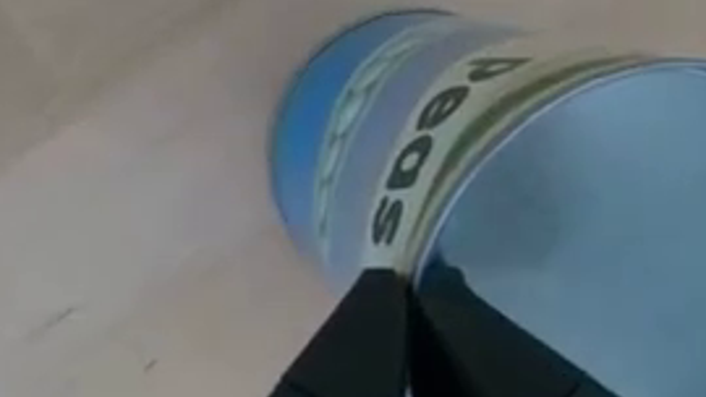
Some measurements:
From where the picture was taken, the spot at 683,207 is about 4.9 in away.
Depth-wise, of the spot at 168,139 and the spot at 607,139, the nearer is the spot at 607,139.
As for the spot at 286,1 and the spot at 451,103, the farther away is the spot at 286,1.
